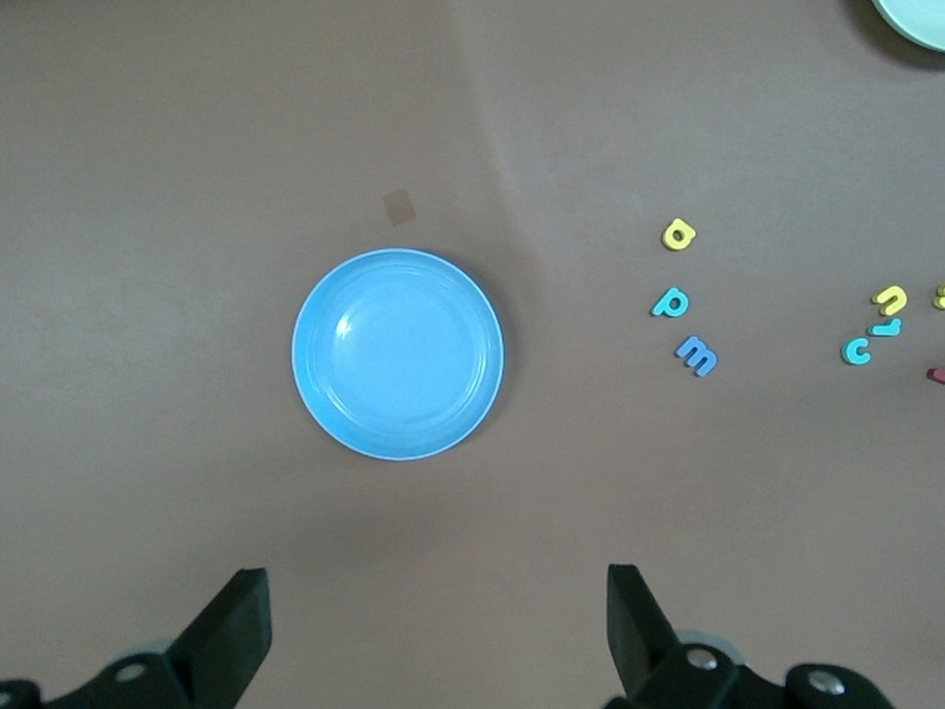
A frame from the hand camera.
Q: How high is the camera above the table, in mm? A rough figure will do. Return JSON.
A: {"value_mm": 552}
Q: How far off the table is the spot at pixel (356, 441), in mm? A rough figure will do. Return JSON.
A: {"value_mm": 15}
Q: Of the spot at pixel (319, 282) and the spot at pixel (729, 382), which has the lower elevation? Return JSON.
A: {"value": "spot at pixel (729, 382)"}
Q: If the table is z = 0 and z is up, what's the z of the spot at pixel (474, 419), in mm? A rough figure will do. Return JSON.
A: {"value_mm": 17}
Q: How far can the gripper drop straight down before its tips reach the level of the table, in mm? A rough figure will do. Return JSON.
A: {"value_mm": 396}
